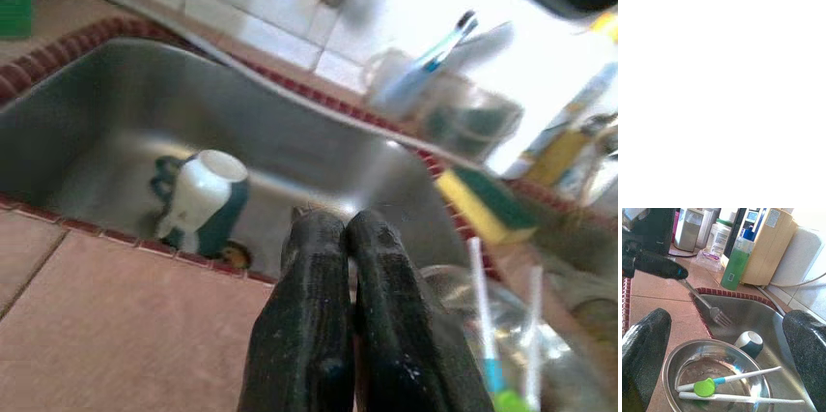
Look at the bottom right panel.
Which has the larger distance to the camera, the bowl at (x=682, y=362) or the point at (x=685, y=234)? point at (x=685, y=234)
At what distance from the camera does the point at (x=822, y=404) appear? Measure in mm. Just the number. 70
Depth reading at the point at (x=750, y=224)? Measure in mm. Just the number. 609
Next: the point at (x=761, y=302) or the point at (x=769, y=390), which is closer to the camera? point at (x=769, y=390)
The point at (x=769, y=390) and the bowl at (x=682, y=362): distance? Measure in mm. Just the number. 125
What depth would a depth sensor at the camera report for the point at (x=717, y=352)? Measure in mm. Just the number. 269
